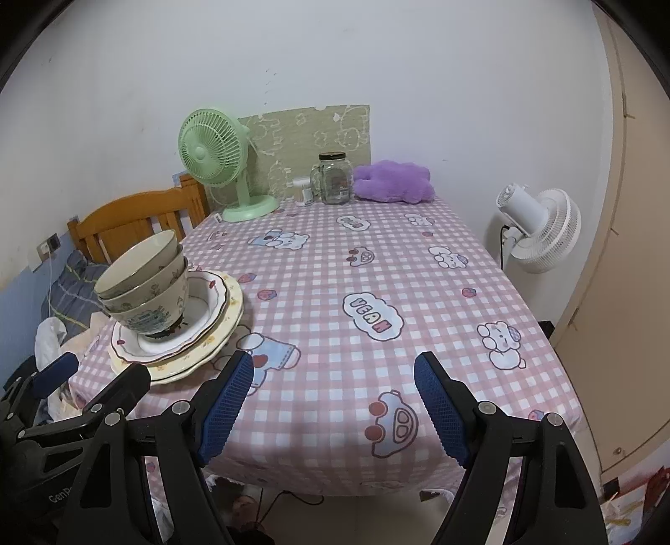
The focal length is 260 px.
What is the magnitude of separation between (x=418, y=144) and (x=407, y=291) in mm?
546

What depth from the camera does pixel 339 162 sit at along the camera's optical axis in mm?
619

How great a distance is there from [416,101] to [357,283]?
0.60 meters

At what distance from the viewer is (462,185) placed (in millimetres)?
718

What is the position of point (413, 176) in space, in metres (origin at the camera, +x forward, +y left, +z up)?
(0.636, -0.220, 0.303)

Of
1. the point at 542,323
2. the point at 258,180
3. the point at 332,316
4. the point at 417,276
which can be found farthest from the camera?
the point at 542,323

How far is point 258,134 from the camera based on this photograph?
66.4 cm

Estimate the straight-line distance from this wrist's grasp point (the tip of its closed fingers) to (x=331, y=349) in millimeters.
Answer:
162

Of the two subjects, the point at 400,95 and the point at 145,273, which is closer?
the point at 145,273

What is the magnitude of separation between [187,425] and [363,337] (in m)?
0.25

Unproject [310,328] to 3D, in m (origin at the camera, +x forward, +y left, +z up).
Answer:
(0.316, 0.028, -0.050)

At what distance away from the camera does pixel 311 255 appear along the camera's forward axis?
0.46 meters

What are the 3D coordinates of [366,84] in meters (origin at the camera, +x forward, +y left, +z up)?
(0.561, -0.096, 0.577)

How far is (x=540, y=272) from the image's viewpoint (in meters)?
0.57

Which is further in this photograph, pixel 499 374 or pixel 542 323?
pixel 542 323

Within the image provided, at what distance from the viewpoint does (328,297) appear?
0.36 meters

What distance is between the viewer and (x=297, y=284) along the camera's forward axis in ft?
1.29

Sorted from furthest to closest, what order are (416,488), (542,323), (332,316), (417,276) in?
(542,323) > (417,276) > (332,316) > (416,488)

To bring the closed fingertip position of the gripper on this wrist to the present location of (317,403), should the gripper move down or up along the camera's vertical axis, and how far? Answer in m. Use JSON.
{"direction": "down", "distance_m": 0.075}

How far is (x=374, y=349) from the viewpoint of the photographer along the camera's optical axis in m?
0.28

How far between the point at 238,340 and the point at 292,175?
1.973 ft

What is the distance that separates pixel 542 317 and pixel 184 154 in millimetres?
1678

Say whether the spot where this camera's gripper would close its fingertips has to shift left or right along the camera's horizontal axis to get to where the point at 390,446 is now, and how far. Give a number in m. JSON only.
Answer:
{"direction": "right", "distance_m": 0.048}

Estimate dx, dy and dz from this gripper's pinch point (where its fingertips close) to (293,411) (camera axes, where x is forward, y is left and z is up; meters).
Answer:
(0.096, 0.039, -0.082)

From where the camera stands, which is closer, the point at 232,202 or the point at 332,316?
the point at 332,316

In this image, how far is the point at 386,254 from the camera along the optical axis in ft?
1.47

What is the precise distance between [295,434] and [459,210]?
0.83 meters
